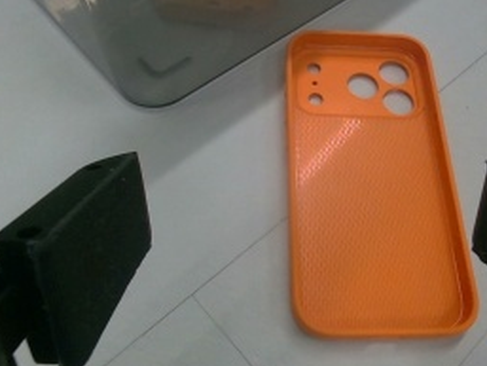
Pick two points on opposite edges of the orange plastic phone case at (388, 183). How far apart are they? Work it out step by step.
Actual size: about 7.7 cm
Opposite edges: (290, 187), (453, 181)
Size in pixels = sqrt((453 - 290)^2 + (187 - 181)^2) = 163 px
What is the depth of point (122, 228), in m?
0.088
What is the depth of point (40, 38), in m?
0.217
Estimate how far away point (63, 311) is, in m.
0.069
